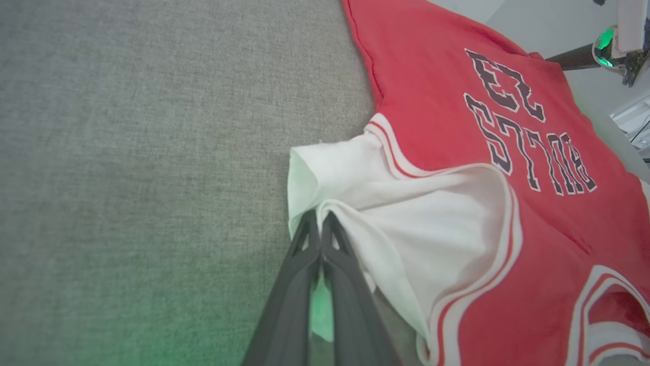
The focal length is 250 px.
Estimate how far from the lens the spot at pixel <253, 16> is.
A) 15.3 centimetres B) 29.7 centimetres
A
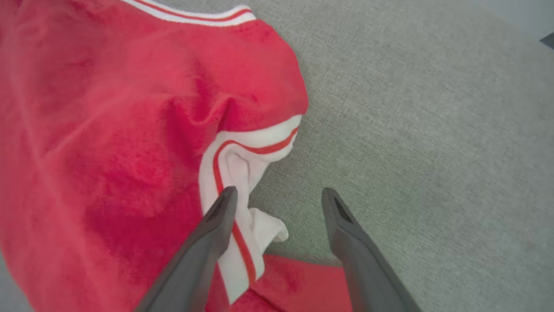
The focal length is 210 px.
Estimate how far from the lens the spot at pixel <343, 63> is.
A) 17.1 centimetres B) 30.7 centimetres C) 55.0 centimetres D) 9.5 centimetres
A
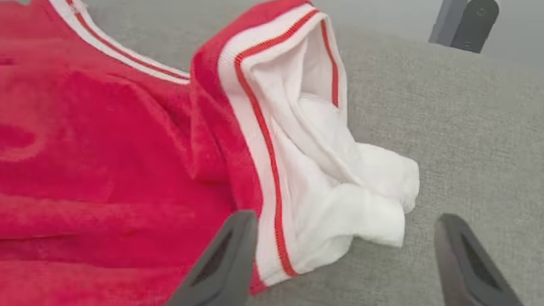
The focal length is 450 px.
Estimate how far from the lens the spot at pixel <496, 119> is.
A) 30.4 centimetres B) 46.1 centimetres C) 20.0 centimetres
A
